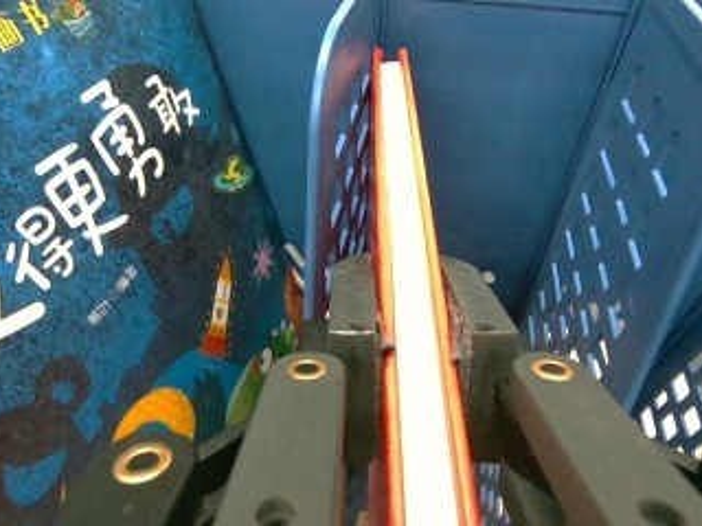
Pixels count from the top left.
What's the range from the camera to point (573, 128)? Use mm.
175 millimeters

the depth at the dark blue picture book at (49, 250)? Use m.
0.121 meters

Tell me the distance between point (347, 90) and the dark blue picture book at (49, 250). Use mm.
85 millimeters

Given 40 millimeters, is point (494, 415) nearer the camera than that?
nope

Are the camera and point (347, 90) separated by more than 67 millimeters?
yep

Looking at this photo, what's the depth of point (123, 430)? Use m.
0.148 meters

